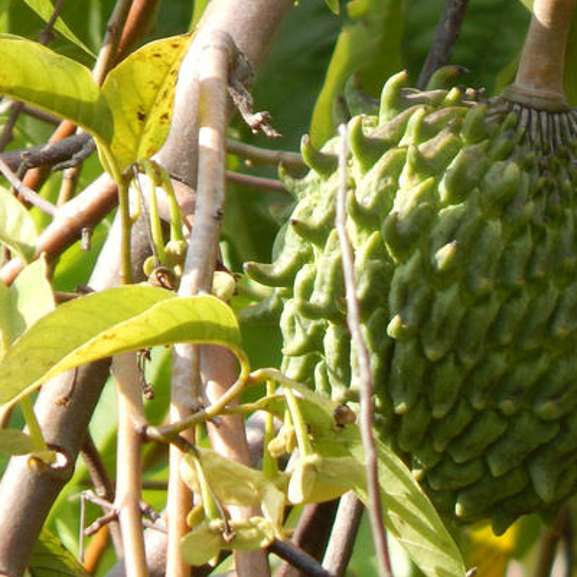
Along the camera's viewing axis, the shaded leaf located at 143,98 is 456 mm out.
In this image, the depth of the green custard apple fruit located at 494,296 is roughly 465 mm.
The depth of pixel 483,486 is 490 mm.
